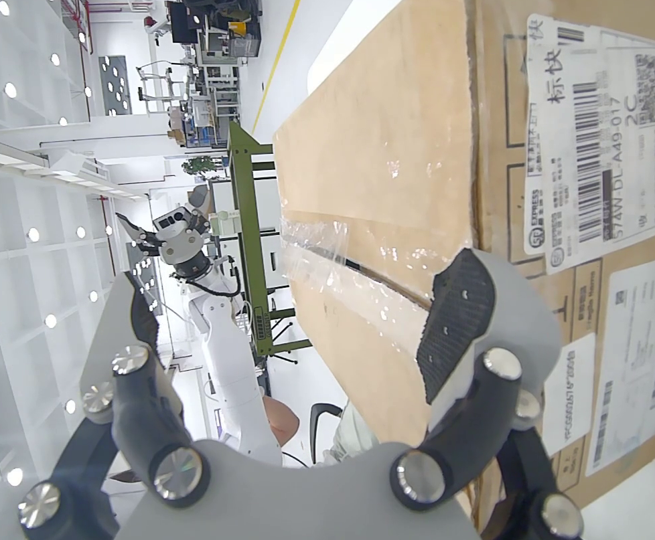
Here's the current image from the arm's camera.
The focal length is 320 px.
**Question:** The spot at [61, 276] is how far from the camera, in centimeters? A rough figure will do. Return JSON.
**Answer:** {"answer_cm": 520}

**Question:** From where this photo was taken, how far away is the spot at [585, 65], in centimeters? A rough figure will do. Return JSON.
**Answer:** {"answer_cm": 10}

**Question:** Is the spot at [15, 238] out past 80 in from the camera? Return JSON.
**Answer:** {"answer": true}

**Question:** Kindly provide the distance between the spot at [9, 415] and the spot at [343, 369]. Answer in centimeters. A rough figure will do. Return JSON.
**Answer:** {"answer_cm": 597}

